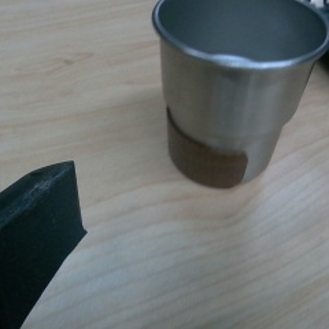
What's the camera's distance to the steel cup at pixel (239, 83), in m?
0.109

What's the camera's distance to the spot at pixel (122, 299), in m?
0.138

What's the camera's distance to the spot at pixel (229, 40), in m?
0.171

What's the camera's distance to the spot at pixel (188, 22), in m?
0.159

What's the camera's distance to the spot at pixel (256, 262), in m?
0.145

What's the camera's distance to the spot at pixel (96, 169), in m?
0.185

